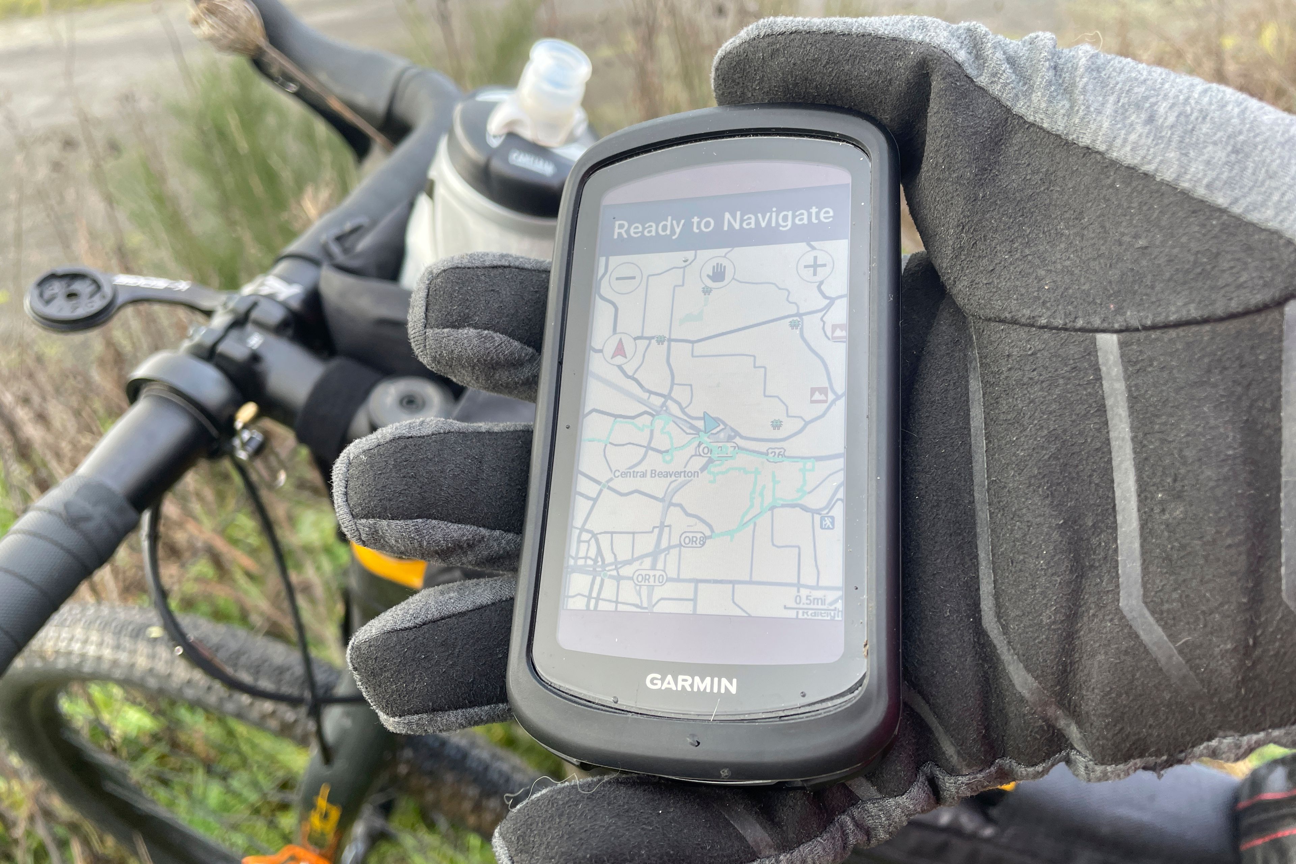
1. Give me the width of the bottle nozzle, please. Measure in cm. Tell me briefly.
Around 2.9 cm, I'd say.
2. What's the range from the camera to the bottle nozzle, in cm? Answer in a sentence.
It's 40.8 cm away.
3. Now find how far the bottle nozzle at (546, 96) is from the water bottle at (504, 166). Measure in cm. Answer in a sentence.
The distance is about 3.1 cm.
